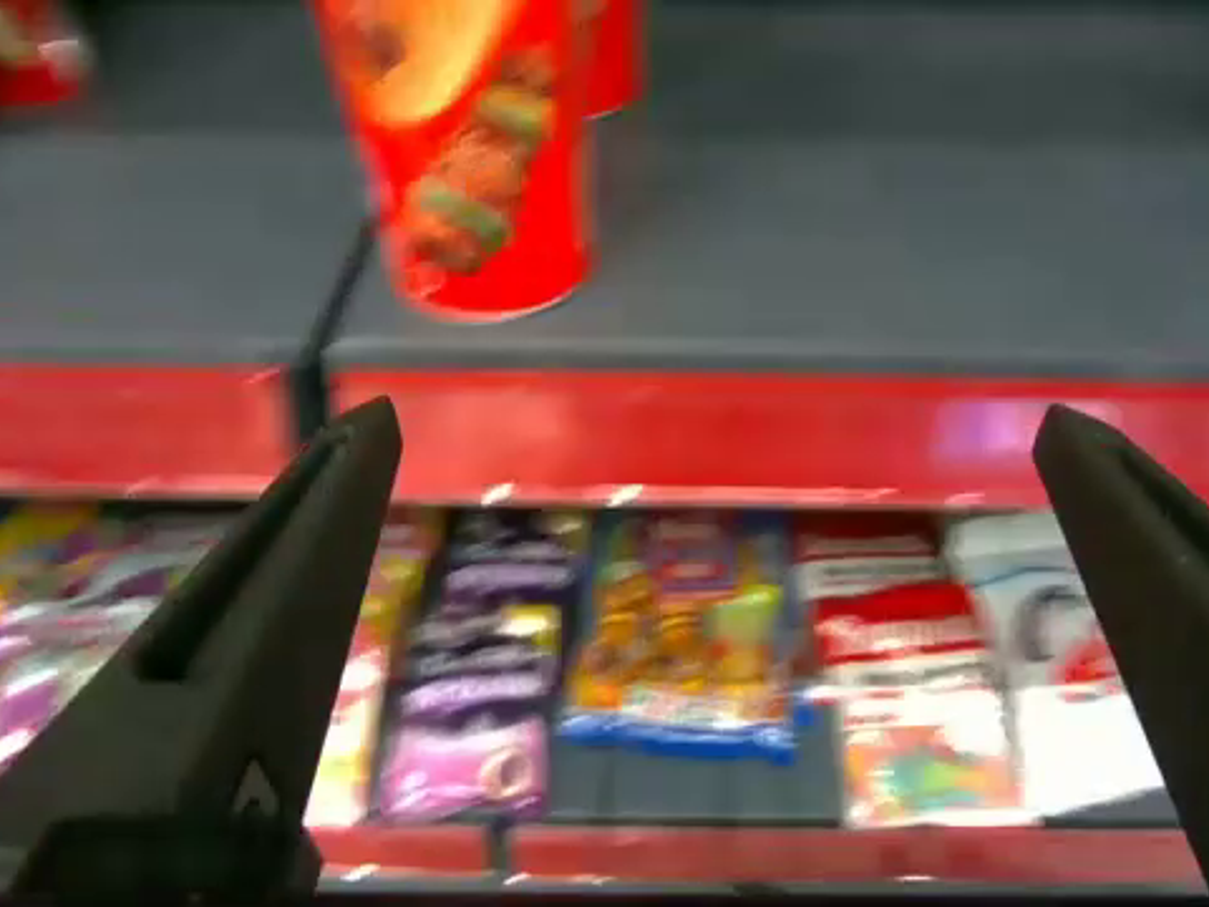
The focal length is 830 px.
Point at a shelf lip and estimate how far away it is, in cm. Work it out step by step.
Pixel: (525, 437)
Opposite edges: (899, 504), (901, 375)
Size in pixels = √((901 - 899)² + (504 - 375)²) = 129 px
True size ≈ 3.9 cm
Distance = focal length × true size / size in pixels = 830 × 3.9 / 129 = 25.1 cm
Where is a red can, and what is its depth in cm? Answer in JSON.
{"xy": [457, 71], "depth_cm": 20.2}
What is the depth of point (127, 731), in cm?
7.1
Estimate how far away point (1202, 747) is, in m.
0.087
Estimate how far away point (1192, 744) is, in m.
0.089
